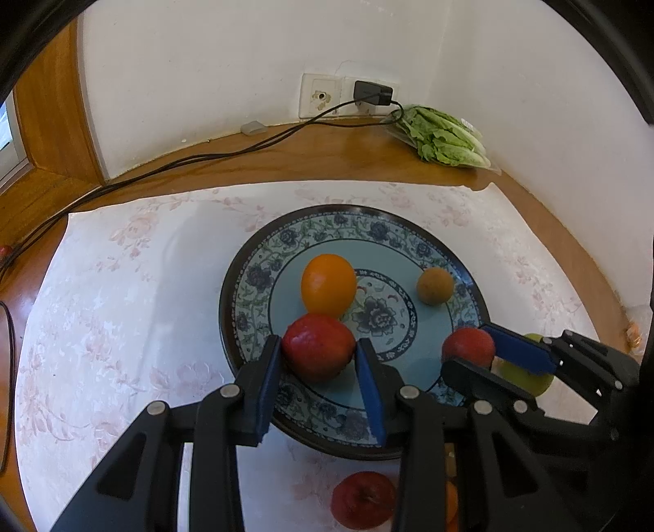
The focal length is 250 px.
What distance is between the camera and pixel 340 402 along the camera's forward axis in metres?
0.118

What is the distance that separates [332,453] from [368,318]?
85 millimetres

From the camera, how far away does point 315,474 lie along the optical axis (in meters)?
0.098

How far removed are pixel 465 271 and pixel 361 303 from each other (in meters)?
0.090

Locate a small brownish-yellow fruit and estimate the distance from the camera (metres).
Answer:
(434, 285), 0.152 metres

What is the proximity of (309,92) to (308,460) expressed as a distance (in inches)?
18.90

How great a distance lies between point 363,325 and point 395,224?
0.306 ft

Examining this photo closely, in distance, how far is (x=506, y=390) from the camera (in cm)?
7.9

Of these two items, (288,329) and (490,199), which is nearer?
(288,329)

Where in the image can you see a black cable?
(229, 154)

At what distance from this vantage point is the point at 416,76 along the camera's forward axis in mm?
435

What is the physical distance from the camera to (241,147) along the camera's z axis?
0.301 metres

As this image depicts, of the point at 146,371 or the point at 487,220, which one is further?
the point at 487,220

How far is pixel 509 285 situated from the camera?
0.195 metres

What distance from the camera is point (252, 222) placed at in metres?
0.204

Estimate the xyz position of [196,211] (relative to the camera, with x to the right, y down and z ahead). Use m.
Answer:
(-0.112, -0.064, 0.207)

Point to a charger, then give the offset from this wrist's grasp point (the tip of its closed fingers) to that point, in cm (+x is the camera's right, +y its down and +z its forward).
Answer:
(374,93), offset (10.5, -37.3, 22.4)

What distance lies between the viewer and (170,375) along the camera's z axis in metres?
0.117

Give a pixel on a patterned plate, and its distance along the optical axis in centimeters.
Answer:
[249,282], 14.7 centimeters

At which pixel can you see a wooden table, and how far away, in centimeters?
[311,156], 30.0 centimeters

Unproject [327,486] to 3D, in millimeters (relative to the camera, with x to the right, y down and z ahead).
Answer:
(5, 103, 94)

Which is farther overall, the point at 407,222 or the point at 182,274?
the point at 407,222

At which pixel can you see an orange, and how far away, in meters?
(328, 285), 0.130 meters
